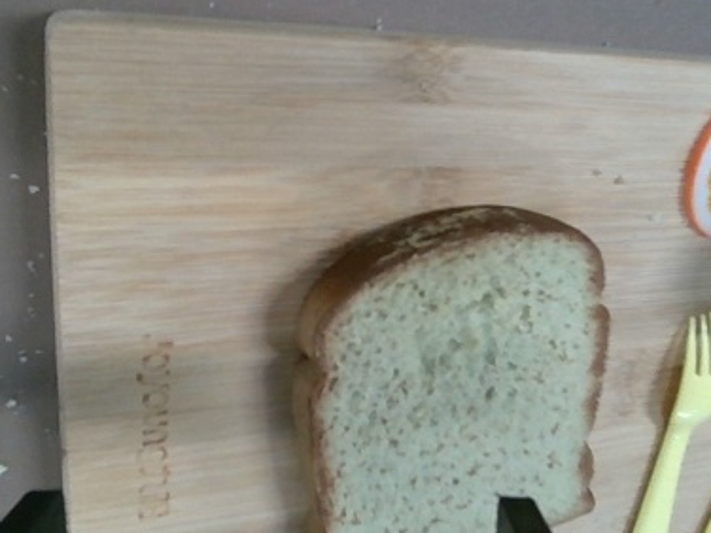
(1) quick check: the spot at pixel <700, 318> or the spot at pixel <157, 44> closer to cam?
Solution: spot at pixel <157, 44>
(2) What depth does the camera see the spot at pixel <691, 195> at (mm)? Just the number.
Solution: 256
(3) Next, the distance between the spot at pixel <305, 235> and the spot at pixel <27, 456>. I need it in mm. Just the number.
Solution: 112
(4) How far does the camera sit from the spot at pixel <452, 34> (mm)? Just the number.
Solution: 215
